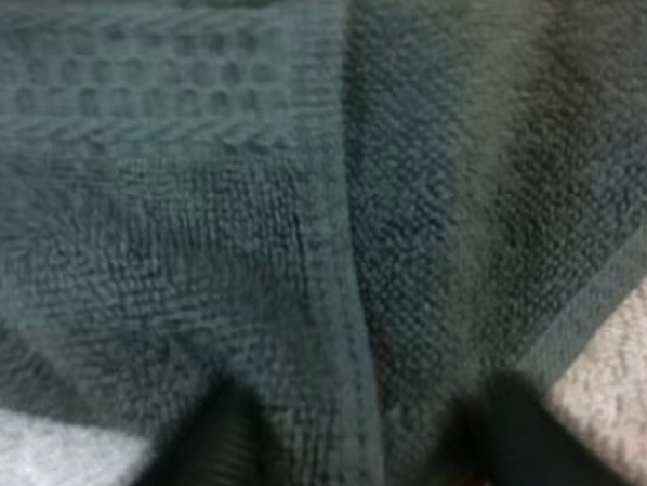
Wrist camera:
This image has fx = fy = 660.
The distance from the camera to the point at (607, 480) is 7.5cm.
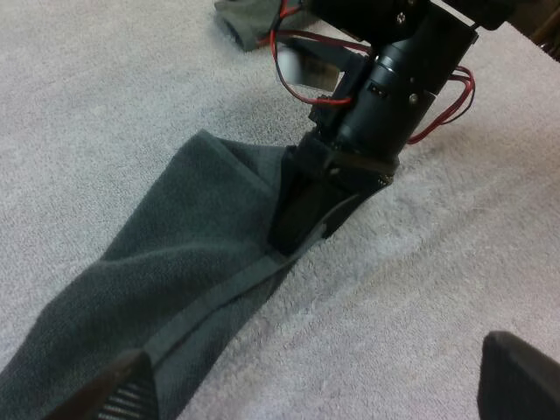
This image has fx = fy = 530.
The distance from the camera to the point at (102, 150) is 42.1cm.
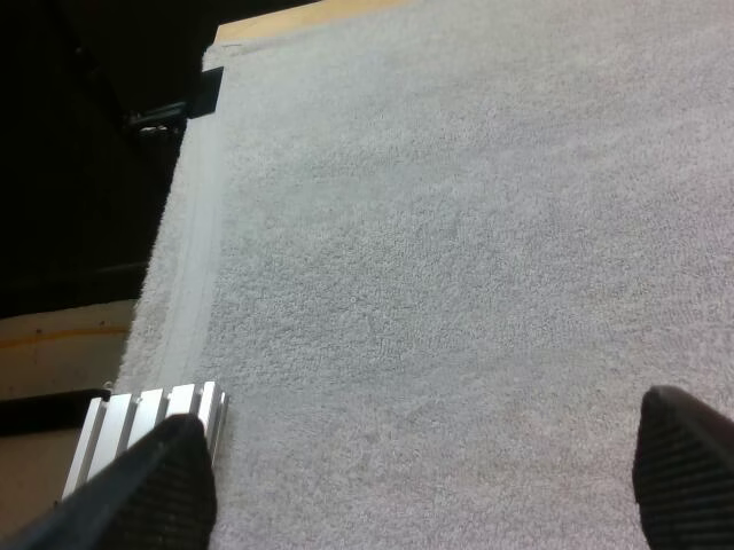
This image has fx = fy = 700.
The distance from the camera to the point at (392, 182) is 47.1cm.
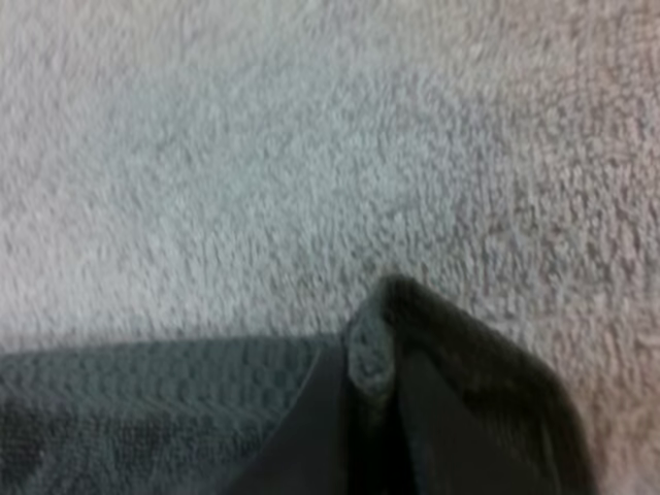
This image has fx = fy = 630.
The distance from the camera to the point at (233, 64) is 16.9cm.
